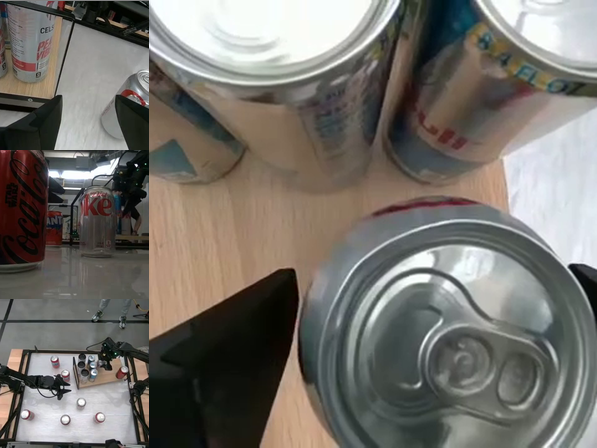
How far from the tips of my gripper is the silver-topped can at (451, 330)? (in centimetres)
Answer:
3.5
